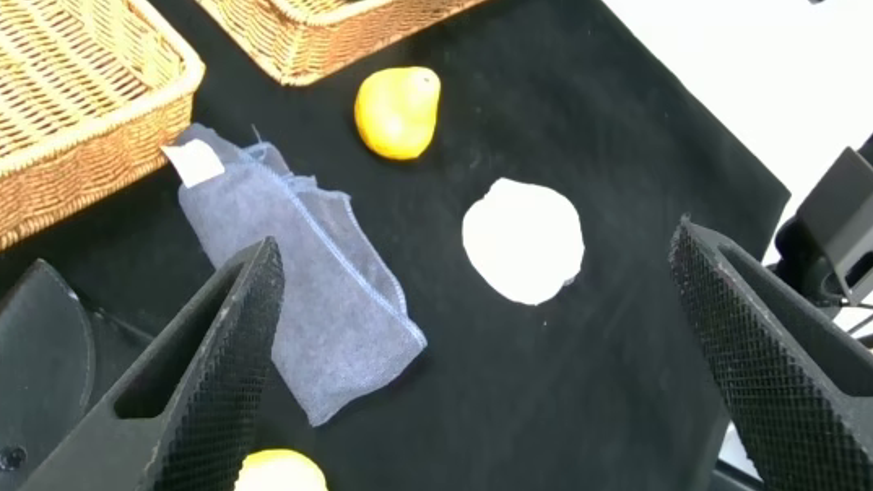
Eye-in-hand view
[request] Scanning the image from right to left, is the white tag at column 192, row 158 passed before the yellow lemon-like fruit at column 399, row 95?
1. yes 2. no
[reply] 2
[request] Scanning this image left to right, as in English, would you reach the white tag at column 192, row 158 before or after the centre?
1. after 2. before
[reply] 2
